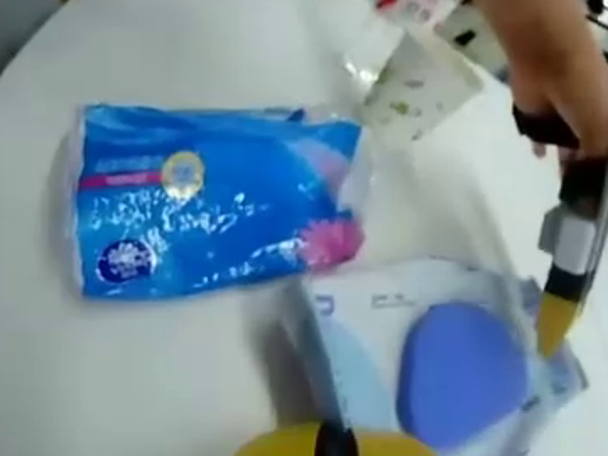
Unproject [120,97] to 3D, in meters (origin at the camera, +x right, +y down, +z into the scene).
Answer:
(-0.104, -0.077, 0.176)

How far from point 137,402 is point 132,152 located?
0.290 ft

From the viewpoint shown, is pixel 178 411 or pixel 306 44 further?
pixel 306 44

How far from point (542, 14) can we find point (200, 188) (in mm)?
182

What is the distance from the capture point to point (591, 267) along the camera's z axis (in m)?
0.162

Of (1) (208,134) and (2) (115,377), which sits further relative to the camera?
(1) (208,134)

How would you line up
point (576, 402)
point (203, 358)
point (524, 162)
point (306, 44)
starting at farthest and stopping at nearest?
point (524, 162) → point (306, 44) → point (576, 402) → point (203, 358)

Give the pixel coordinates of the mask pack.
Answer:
(448,362)

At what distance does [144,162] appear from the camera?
0.408ft

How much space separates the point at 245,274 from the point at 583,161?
192mm

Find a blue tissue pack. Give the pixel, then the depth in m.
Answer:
(210, 203), 0.139 m

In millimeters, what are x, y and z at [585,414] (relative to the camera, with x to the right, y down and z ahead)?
(237, 152, 203)

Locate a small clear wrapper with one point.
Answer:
(423, 85)

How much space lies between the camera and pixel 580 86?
13.6cm

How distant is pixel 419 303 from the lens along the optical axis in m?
0.168

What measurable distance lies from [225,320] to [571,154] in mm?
231

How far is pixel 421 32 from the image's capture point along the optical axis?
8.99 inches

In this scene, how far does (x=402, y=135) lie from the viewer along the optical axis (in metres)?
0.252

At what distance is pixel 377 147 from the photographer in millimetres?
251

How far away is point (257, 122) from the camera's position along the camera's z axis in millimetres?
154
